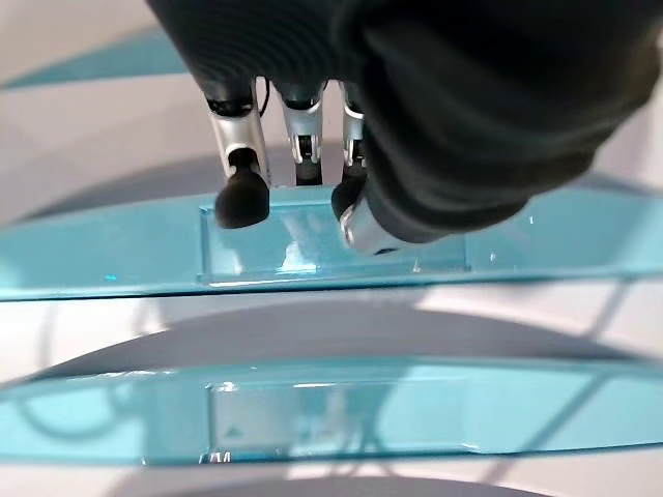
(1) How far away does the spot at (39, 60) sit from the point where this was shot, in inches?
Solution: Around 5.8 inches.
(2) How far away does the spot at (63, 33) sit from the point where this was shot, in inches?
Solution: Around 5.9 inches.
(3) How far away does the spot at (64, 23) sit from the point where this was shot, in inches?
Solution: Around 6.0 inches.
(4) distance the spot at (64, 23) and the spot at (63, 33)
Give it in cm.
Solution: Around 0.6 centimetres.
